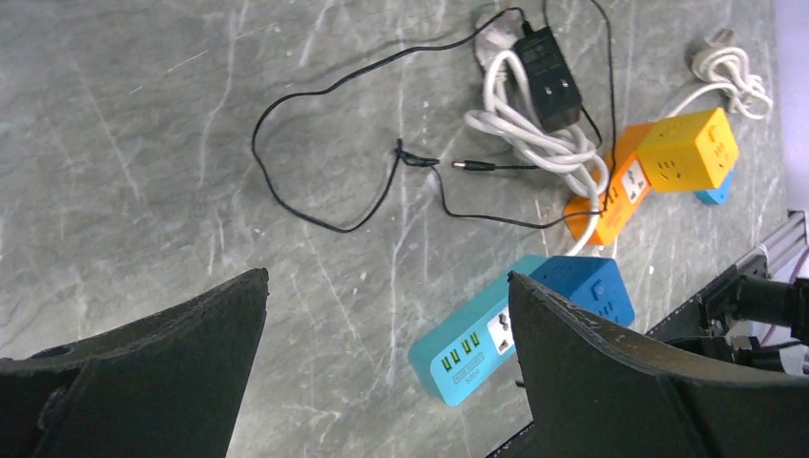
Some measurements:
distance from camera to the plug at pixel x=554, y=90?
Answer: 326 millimeters.
how long is the plug at pixel x=554, y=90
Answer: Roughly 86 millimeters at its longest.
